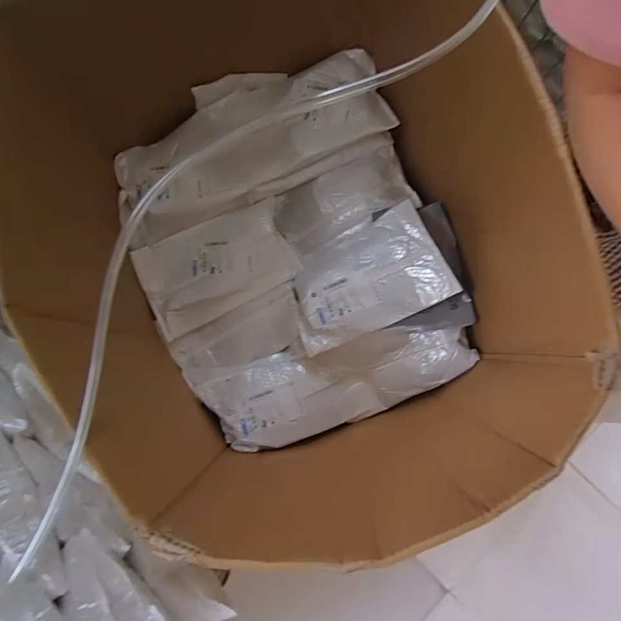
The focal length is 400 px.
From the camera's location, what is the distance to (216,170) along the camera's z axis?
0.800 m

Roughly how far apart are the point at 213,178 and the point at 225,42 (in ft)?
0.776

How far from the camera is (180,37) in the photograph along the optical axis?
2.223 ft

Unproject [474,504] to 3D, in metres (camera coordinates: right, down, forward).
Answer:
(0.176, 0.208, 0.425)

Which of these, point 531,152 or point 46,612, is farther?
point 531,152

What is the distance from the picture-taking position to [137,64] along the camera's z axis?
68.5 cm

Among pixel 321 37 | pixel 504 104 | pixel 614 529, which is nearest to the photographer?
pixel 504 104

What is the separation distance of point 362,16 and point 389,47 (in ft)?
0.250

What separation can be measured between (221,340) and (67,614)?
0.512m

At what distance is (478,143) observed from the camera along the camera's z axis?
0.729 metres

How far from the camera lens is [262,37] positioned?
723mm

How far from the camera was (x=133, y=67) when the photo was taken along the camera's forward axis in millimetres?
688

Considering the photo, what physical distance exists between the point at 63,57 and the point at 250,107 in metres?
0.341

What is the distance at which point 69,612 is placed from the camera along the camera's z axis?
0.404 meters

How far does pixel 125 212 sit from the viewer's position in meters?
0.778

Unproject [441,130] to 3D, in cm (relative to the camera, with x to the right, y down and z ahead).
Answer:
(24.0, -33.0, 72.7)

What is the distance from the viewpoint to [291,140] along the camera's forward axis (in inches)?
31.50

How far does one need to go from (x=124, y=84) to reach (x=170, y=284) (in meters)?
0.372

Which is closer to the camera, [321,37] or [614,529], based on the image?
[321,37]

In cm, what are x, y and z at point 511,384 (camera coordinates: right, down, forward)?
(29.9, 11.0, 59.1)

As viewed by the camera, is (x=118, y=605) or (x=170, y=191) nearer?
(x=118, y=605)

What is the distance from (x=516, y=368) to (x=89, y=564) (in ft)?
2.007

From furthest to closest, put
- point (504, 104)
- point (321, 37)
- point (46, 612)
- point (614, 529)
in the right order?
point (614, 529) → point (321, 37) → point (504, 104) → point (46, 612)
